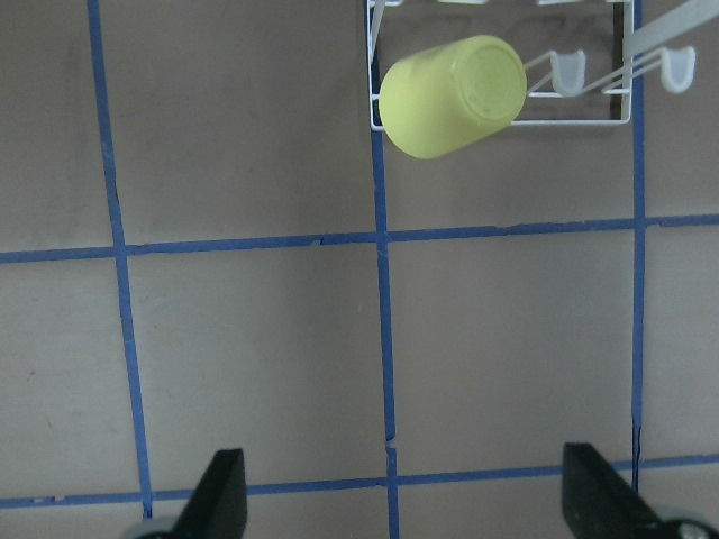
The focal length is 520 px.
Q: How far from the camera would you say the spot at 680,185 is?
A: The spot at 680,185 sits about 479 millimetres away.
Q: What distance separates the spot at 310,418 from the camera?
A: 498 millimetres from the camera.
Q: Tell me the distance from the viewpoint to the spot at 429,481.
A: Maybe 509 millimetres.
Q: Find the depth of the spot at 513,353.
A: 495 millimetres, roughly.
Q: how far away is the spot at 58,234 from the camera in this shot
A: About 471 millimetres.
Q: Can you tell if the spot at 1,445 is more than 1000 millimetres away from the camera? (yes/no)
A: no
